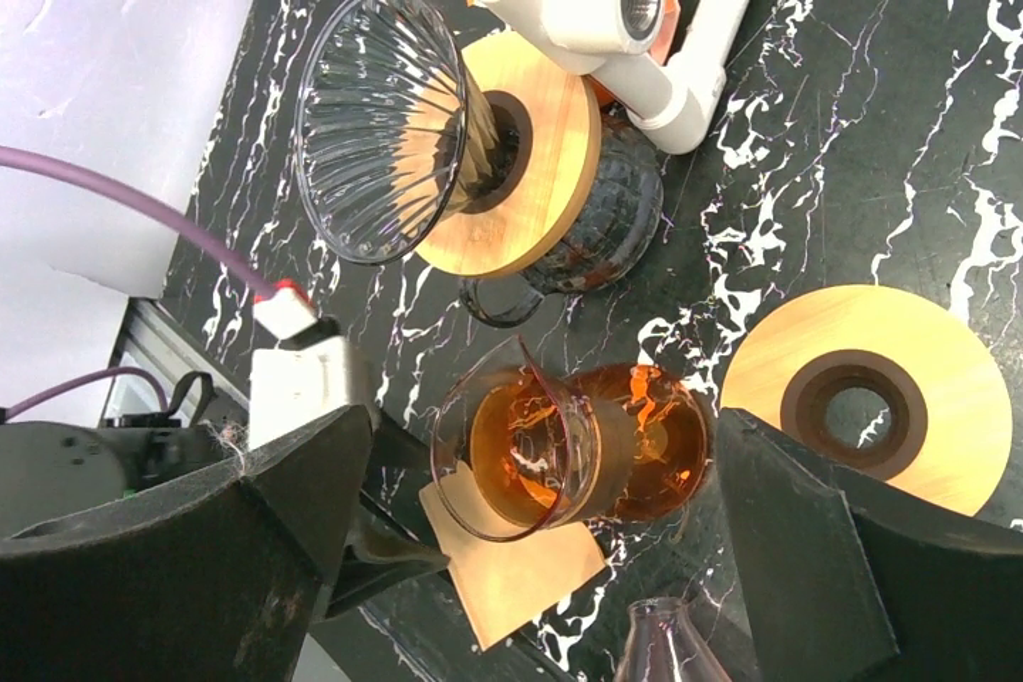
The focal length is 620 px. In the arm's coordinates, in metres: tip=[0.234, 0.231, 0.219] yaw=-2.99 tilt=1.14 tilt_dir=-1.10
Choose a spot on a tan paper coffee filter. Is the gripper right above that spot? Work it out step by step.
Tan paper coffee filter: pixel (516, 576)
Where the gripper would land: (769, 434)
Gap right in the picture ≈ -0.163 m
Gap up in the picture ≈ -0.085 m
Picture right, in the arm's axes = (cos(yaw), sin(yaw)) = (cos(-2.99), sin(-2.99)) = (-0.989, -0.151)
Picture up, in the arm's axes = (-sin(yaw), cos(yaw)) = (0.151, -0.989)
Move = gap right · picture right + gap up · picture up = -0.163 · (-0.989, -0.151) + (-0.085) · (0.151, -0.989) = (0.148, 0.109) m
Goal = tip + move = (0.234, 0.231) + (0.148, 0.109) = (0.382, 0.340) m
Length of the move = √(0.148² + 0.109²) = 0.184 m
Lined up (within 0.02 m)? 0.184 ≥ 0.02, so no
